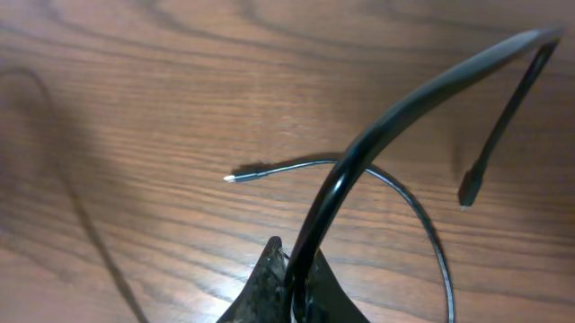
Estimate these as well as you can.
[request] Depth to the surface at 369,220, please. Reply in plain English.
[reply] From where the picture was taken, the surface at 369,220 is about 8 in away.
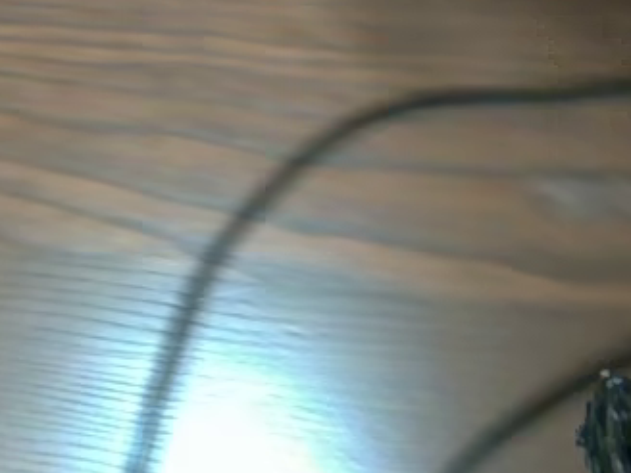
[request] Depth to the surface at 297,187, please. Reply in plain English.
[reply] From where the picture was taken, the surface at 297,187 is about 9 in away.
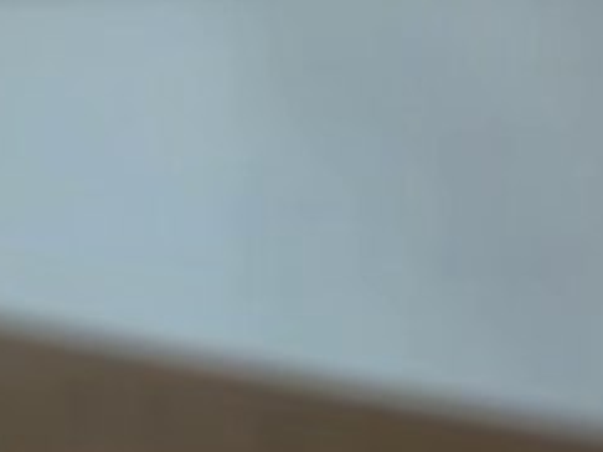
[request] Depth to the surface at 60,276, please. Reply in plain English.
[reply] From where the picture was taken, the surface at 60,276 is about 33 in away.
